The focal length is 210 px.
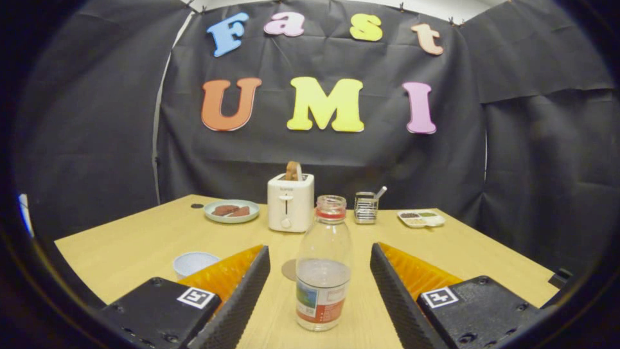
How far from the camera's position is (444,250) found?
0.418m

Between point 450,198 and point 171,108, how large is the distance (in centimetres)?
154.7

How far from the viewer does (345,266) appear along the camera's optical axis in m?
0.188

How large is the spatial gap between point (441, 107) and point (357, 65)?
0.488 metres

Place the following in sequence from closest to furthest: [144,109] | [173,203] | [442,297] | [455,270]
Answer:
[442,297] → [455,270] → [173,203] → [144,109]

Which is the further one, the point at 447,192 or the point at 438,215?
the point at 447,192

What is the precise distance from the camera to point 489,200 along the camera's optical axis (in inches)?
31.38

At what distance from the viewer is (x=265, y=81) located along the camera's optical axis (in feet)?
3.003

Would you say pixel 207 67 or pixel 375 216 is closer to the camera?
pixel 375 216

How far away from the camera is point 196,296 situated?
6.8cm

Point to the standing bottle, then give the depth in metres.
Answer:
(322, 267), 0.184 metres

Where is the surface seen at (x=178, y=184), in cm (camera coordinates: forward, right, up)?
(96.2, -69.4, -6.6)

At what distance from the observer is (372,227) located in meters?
0.604

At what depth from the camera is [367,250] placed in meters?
0.462

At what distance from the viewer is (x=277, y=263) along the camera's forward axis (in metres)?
0.410

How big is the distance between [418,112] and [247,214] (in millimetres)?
888

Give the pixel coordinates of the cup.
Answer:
(193, 263)

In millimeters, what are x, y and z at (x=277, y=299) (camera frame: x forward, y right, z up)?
(293, -57, -243)

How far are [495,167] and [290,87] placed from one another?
114.7 centimetres
